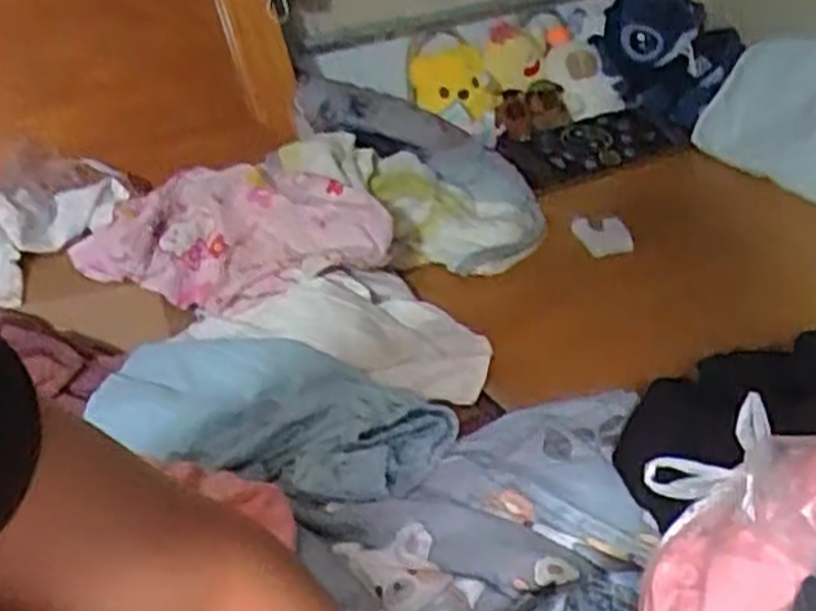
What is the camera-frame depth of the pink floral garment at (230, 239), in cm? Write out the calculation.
Edge pixels: (83, 275), (367, 193)
Actual size across the line of sight ~ 38.6 cm
Apparent size = sqrt((367 - 83)**2 + (275 - 193)**2) = 296 px
Focal length ~ 930 px
Depth = focal length * actual size / apparent size = 930 * 38.6 / 296 = 121.3 cm
